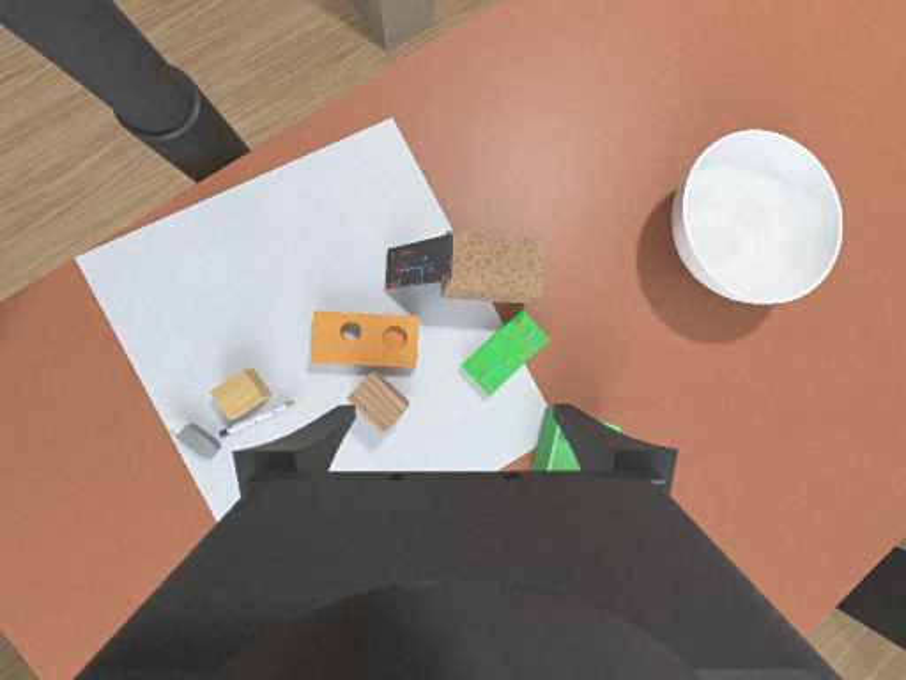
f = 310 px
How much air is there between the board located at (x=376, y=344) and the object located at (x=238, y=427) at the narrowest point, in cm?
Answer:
4.4
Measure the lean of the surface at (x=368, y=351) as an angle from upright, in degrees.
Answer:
90
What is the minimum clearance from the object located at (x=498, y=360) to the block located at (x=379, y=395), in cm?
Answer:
7.3
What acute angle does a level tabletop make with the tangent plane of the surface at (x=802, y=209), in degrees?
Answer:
55
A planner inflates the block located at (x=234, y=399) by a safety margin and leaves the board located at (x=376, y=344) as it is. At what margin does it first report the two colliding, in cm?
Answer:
5.8
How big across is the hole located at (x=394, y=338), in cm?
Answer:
2.8
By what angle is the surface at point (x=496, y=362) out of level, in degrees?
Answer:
0
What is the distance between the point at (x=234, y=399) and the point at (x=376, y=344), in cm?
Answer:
15.7
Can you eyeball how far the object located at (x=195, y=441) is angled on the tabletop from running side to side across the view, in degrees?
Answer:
38
